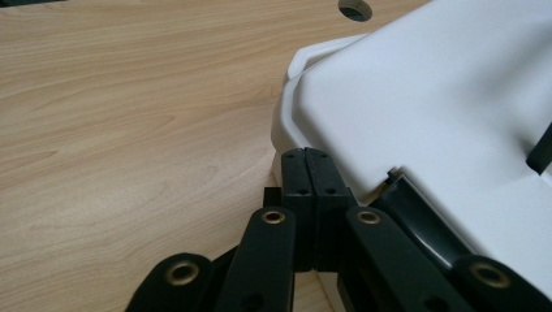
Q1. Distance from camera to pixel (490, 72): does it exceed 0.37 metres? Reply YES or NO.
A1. NO.

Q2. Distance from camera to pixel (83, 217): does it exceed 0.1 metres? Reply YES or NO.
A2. YES.

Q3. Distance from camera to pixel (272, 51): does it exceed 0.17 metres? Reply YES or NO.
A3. YES.

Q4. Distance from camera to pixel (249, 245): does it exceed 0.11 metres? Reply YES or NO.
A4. NO.

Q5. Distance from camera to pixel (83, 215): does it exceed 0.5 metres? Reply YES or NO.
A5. NO.

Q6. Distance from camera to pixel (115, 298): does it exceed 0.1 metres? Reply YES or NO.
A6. YES.

